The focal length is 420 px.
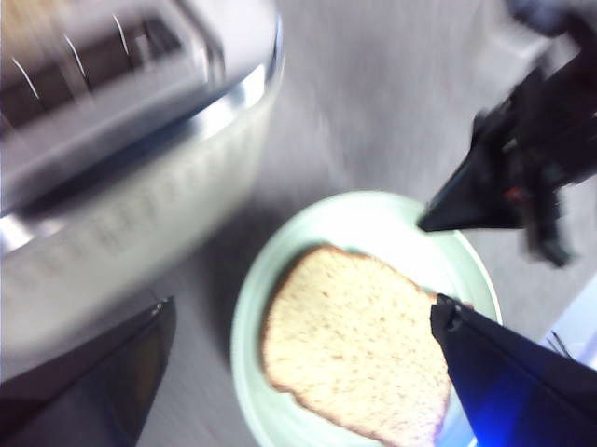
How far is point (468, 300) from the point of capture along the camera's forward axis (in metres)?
0.391

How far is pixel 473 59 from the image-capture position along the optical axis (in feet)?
1.709

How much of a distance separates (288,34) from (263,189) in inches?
7.49

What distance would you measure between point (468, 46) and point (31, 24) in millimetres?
476

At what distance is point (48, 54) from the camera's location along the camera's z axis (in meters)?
0.215

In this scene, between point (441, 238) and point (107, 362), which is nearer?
point (107, 362)

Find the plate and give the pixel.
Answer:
[372,218]

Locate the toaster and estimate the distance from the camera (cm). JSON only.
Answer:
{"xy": [121, 169], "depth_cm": 20.1}

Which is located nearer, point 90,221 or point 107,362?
point 107,362

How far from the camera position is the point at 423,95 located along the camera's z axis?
48.8cm

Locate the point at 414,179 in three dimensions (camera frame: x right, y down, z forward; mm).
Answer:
(116, -48, 449)

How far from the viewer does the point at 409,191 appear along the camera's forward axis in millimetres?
443

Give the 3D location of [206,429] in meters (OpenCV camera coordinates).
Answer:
(-0.013, 0.026, 0.054)

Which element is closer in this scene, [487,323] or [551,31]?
[487,323]

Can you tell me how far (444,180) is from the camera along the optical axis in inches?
17.97

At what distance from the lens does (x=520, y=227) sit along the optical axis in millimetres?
261

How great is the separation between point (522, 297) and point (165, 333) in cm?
42.1

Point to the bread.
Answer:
[359,372]

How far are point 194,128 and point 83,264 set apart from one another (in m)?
0.094

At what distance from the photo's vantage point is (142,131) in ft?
0.680
